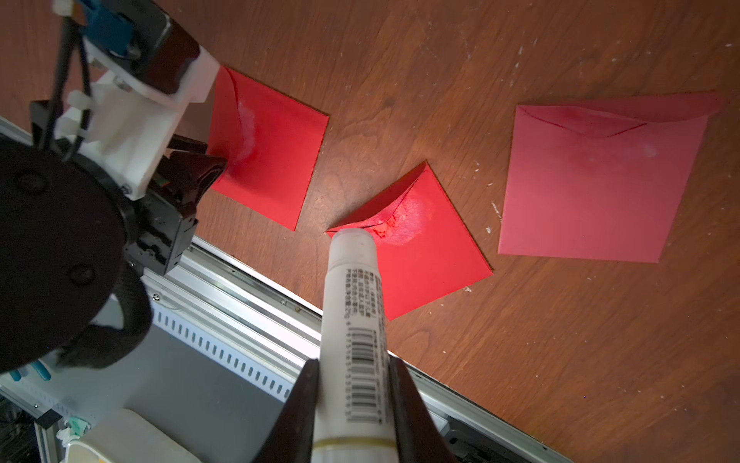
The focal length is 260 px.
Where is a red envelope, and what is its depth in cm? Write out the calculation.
Pixel: (430, 257)
Edge pixels: (376, 196), (437, 298)
Apparent span = sqrt((437 - 376)^2 + (298 - 196)^2) = 119 px
Physical span ≈ 10.7 cm
Distance = focal length * physical span / apparent span = 260 * 10.7 / 119 = 23.4 cm
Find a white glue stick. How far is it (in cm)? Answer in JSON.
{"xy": [353, 425], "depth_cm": 6.7}
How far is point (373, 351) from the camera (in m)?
0.081
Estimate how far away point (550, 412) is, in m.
0.253
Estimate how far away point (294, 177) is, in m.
0.241
